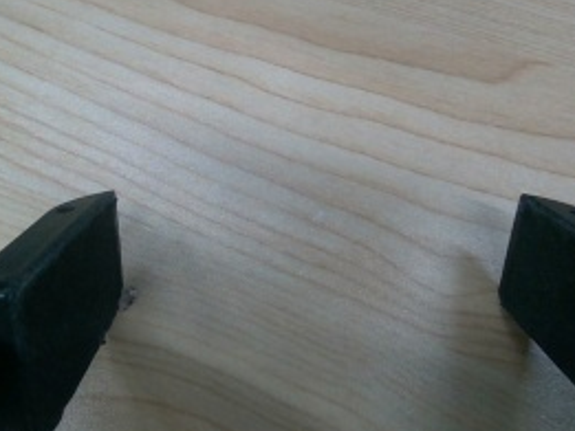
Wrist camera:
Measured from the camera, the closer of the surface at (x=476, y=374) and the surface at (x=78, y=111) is the surface at (x=476, y=374).
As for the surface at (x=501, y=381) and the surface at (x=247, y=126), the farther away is the surface at (x=247, y=126).
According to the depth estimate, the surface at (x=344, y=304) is 10.4 cm from the camera.
